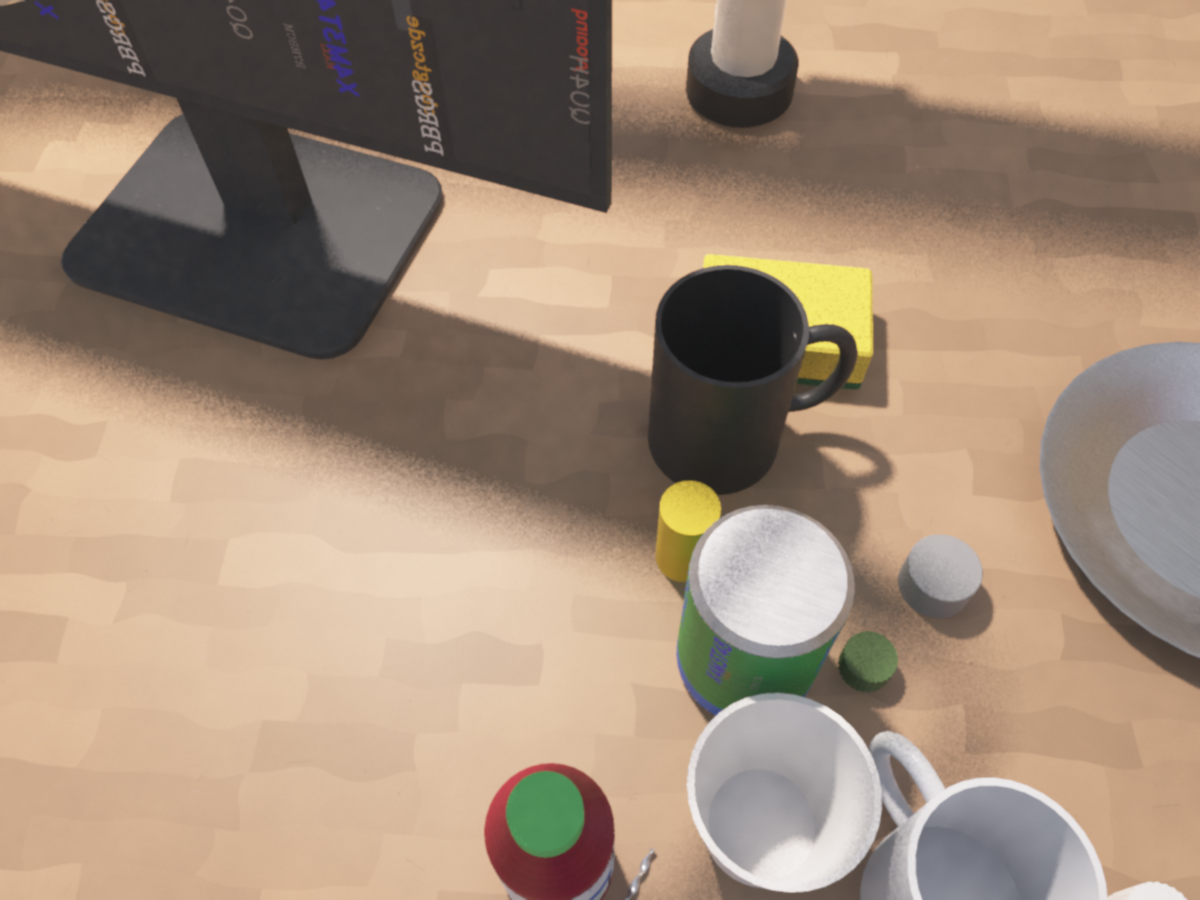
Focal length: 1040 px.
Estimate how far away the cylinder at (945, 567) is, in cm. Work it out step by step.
Real span ~ 4.5 cm
Endpoints: (917, 610), (962, 542)
Apparent span = sqrt((962 - 917)**2 + (610 - 542)**2) = 82 px
Distance from the camera = focal length * real span / apparent span = 1040 * 4.5 / 82 = 57.1 cm
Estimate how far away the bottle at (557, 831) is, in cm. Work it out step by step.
Real span ~ 5.3 cm
Endpoints: (484, 831), (614, 831)
Apparent span = 614 - 484 = 130 px
Distance from the camera = focal length * real span / apparent span = 1040 * 5.3 / 130 = 42.4 cm
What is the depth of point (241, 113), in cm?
61.1
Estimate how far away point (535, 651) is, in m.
0.561
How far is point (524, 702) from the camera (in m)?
0.546
